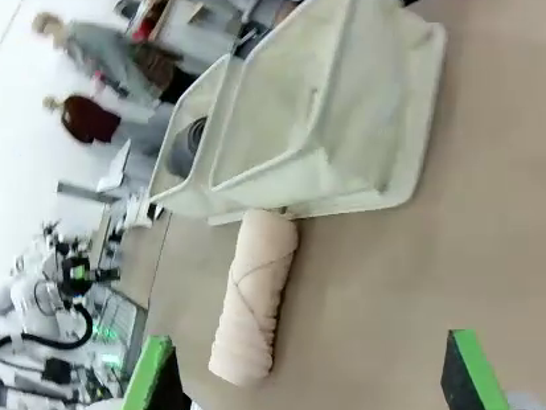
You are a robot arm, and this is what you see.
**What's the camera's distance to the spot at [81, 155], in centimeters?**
Approx. 493.7 cm.

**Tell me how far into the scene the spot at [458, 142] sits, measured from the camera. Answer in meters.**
Approx. 0.424 m.

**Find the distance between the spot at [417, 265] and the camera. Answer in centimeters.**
Approx. 42.2 cm.

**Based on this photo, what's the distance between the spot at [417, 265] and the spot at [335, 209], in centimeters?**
Approx. 15.3 cm.

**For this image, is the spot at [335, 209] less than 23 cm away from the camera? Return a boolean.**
False

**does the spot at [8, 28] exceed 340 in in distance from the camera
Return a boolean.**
False

